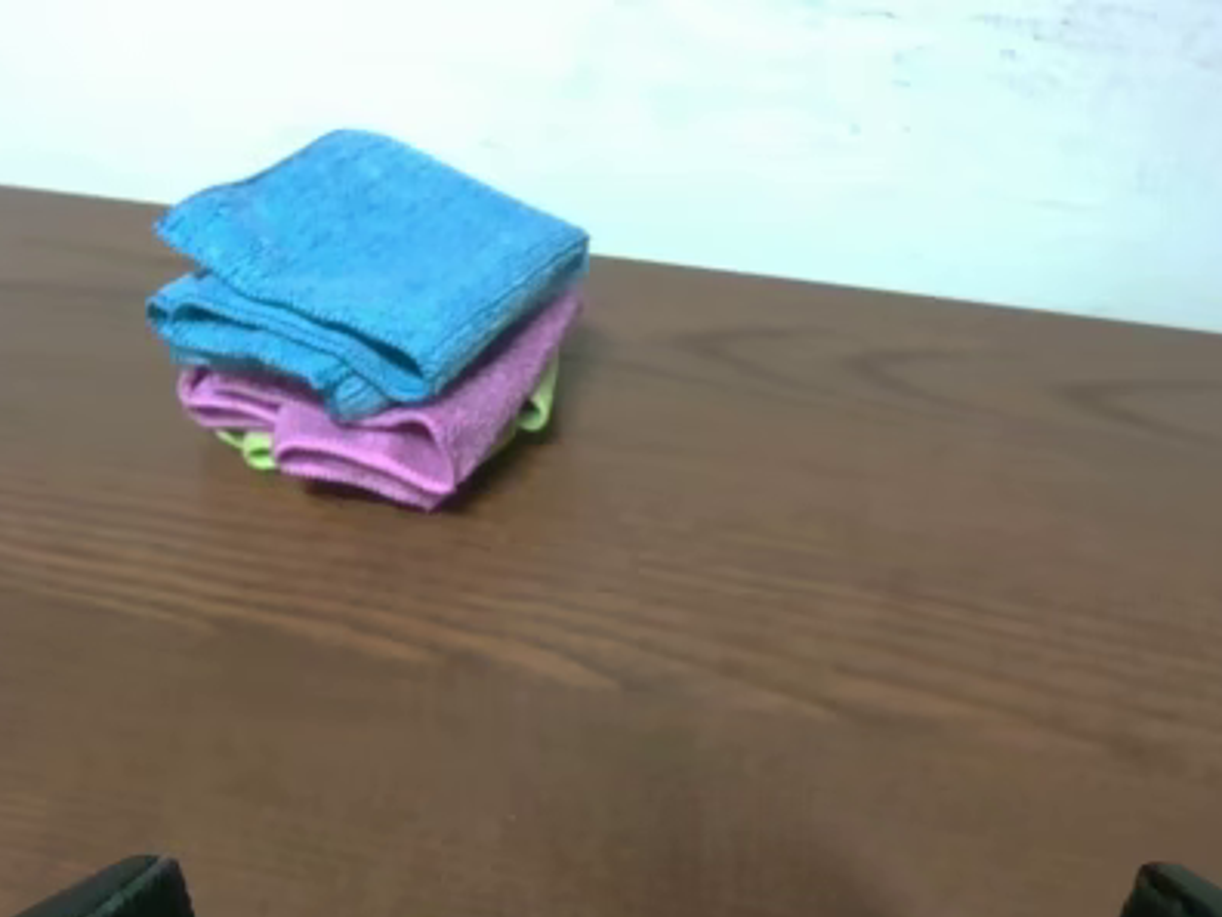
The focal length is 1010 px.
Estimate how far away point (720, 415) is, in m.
0.470
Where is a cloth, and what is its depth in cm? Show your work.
Pixel: (374, 260)
Edges: (173, 207), (502, 331)
Size in the image = √((502 − 173)² + (331 − 207)²) = 352 px
True size ≈ 13.1 cm
Depth = focal length × true size / size in the image = 1010 × 13.1 / 352 = 37.6 cm
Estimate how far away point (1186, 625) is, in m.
0.376
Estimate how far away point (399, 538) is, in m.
0.382
